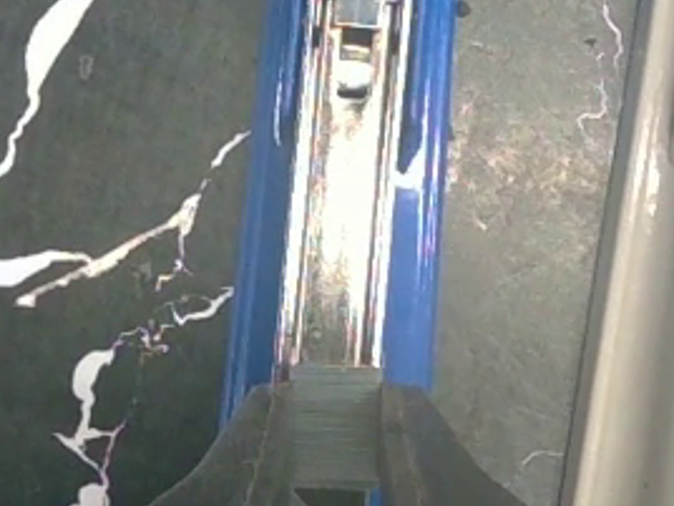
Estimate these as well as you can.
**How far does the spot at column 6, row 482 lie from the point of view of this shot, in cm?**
19.1

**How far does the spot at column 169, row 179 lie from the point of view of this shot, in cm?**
19.3

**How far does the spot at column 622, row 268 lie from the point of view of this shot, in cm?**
18.4

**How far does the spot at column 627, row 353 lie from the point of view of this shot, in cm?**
18.2

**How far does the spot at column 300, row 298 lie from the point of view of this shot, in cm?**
16.3

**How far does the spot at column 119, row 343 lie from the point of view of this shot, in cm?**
19.1

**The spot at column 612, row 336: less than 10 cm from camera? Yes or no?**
No.

